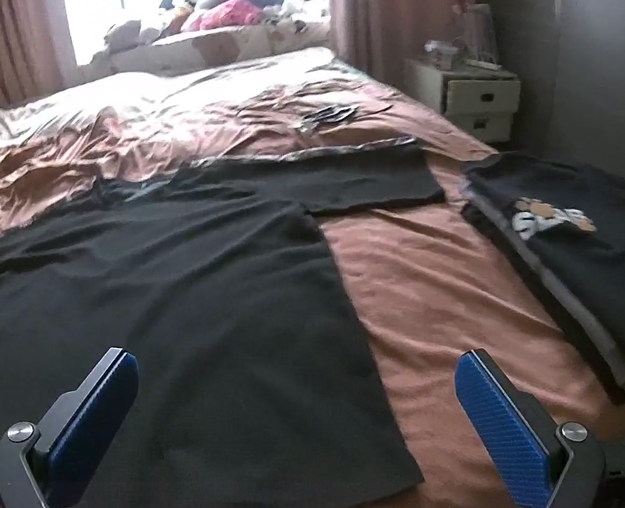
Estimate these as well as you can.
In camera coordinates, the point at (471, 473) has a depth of 8.3 inches.
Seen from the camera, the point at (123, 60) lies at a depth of 55.5 inches.
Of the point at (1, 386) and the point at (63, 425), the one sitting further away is the point at (1, 386).
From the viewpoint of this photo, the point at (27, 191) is 26.7 inches away.
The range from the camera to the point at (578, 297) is 11.5 inches.
